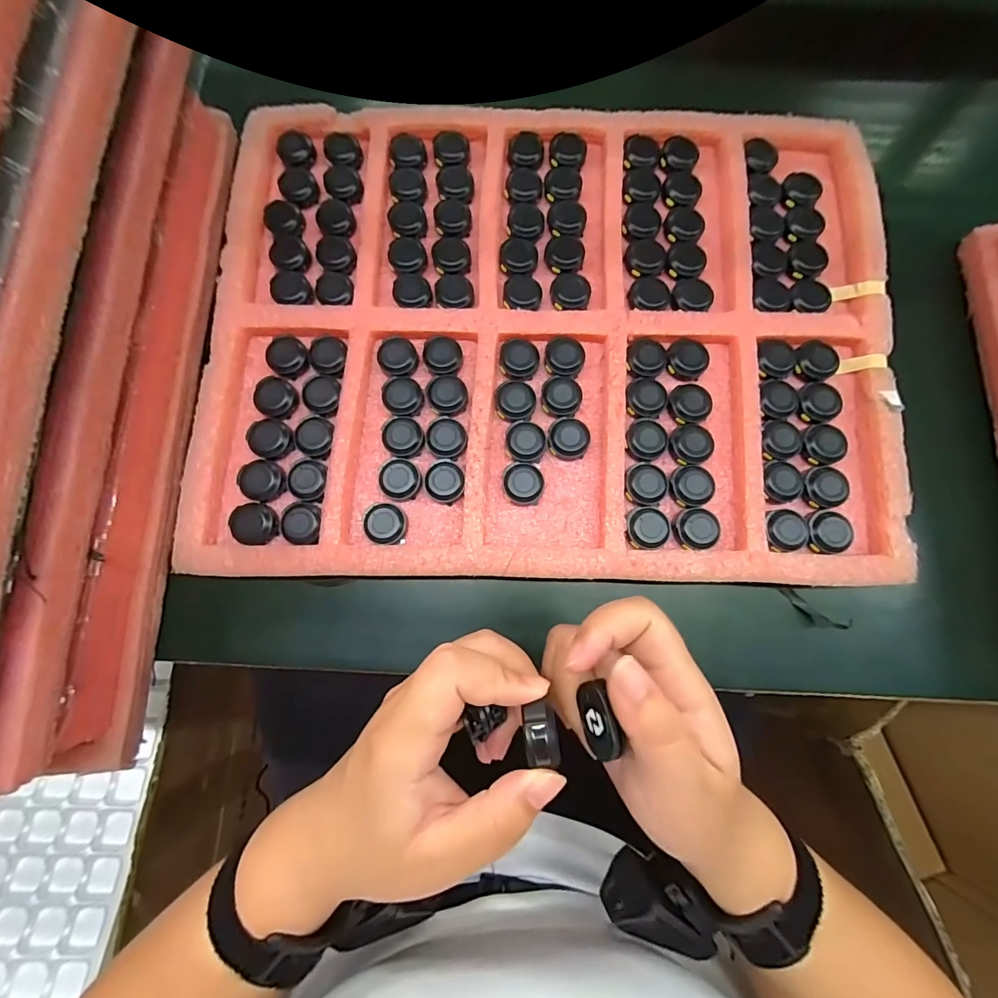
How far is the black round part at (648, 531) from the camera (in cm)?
30.4
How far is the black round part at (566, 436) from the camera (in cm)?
31.6
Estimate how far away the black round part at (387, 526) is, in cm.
30.7
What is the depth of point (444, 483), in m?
0.307
